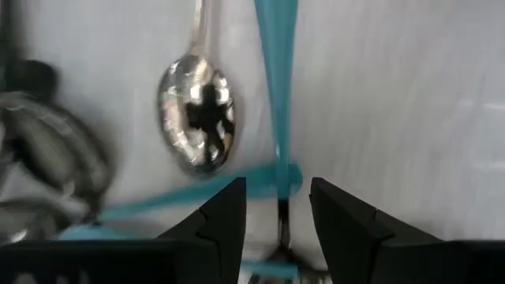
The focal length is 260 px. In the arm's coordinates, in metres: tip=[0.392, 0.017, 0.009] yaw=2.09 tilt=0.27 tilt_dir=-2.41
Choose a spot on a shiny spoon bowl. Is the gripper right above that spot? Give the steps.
Shiny spoon bowl: pixel (196, 117)
Going straight down, the gripper lands at: (278, 185)
Gap right in the image ≈ -0.036 m
Gap up in the image ≈ 0.031 m
Image right, in the arm's axes = (cos(yaw), sin(yaw)) = (cos(2.09), sin(2.09)) = (-0.496, 0.868)
Image up, in the arm's axes = (-sin(yaw), cos(yaw)) = (-0.868, -0.496)
Move = gap right * image right + gap up * image up = -0.036 * (-0.496, 0.868) + 0.031 * (-0.868, -0.496) = (-0.009, -0.047) m
Target = tip + move = (0.392, 0.017) + (-0.009, -0.047) = (0.383, -0.030) m
Distance to move = sqrt((-0.009)^2 + (-0.047)^2) = 0.048 m
Lined up (within 0.02 m)? 0.048 >= 0.02, so no
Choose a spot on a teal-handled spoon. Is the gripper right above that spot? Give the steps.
Teal-handled spoon: pixel (275, 87)
Going straight down, the gripper lands at: (278, 185)
Gap right in the image ≈ -0.002 m
Gap up in the image ≈ 0.044 m
Image right, in the arm's axes = (cos(yaw), sin(yaw)) = (cos(2.09), sin(2.09)) = (-0.496, 0.868)
Image up, in the arm's axes = (-sin(yaw), cos(yaw)) = (-0.868, -0.496)
Move = gap right * image right + gap up * image up = -0.002 * (-0.496, 0.868) + 0.044 * (-0.868, -0.496) = (-0.037, -0.024) m
Target = tip + move = (0.392, 0.017) + (-0.037, -0.024) = (0.355, -0.007) m
Distance to move = sqrt((-0.037)^2 + (-0.024)^2) = 0.044 m
Lined up (within 0.02 m)? 0.044 >= 0.02, so no
